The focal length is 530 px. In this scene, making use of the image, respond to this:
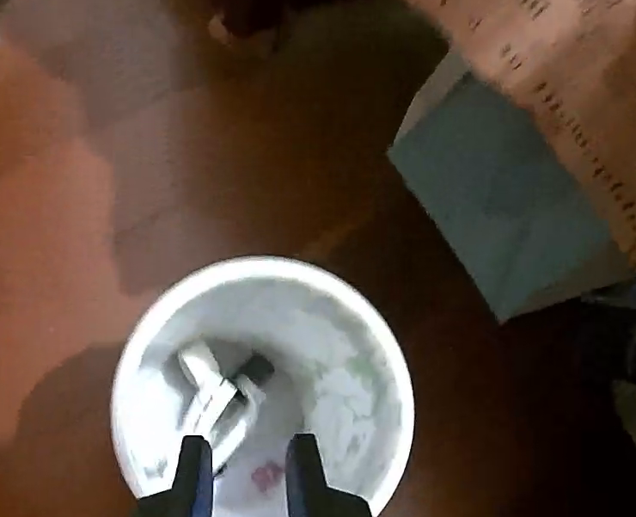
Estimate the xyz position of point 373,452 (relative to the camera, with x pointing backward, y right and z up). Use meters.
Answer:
(-0.338, 0.040, -0.129)

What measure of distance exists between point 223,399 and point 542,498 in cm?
41.6

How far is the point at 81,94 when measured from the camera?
0.521 metres

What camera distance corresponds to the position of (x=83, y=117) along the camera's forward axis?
0.513m

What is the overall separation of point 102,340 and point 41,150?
212mm

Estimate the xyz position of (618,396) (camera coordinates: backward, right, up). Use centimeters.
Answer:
(-59.6, 40.1, -16.6)

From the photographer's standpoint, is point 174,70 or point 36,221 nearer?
point 36,221

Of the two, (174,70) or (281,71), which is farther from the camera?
(281,71)

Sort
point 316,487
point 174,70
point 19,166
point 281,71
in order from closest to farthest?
point 316,487
point 19,166
point 174,70
point 281,71

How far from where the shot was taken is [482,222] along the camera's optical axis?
55.7 centimetres

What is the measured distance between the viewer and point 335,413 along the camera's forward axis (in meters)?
0.402

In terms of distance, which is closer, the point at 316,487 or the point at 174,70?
the point at 316,487

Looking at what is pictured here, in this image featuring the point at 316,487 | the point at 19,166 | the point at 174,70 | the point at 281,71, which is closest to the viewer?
the point at 316,487

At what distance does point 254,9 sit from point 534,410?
1.865ft

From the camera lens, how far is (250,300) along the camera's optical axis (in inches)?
14.38

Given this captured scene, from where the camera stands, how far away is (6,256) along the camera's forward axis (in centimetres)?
44.0

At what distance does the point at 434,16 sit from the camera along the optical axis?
31.2cm

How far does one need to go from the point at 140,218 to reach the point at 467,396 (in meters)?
0.397

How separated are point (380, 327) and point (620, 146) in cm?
19.3

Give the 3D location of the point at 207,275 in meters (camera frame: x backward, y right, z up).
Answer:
(-0.316, -0.067, -0.010)

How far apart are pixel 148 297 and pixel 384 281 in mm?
249

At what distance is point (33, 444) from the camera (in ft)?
1.301

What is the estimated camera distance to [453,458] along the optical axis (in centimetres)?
53.1
